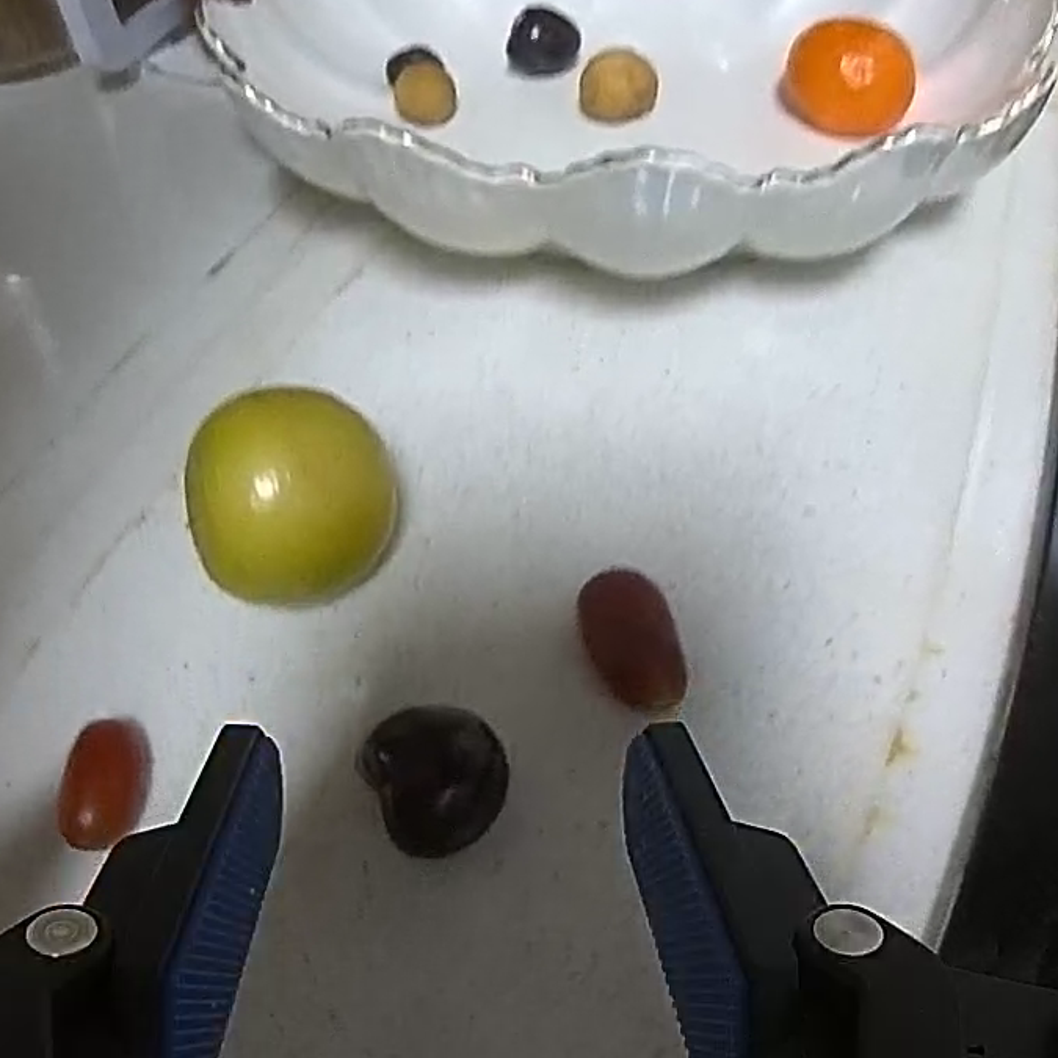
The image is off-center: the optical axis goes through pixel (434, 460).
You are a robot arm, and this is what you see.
<question>Can you work out the 3D position of the dark round plum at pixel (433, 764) relative to the camera? Please use x right, y up, z backward and give the numbers in centimeters.</question>
<answer>(-0.3, -5.0, -16.9)</answer>
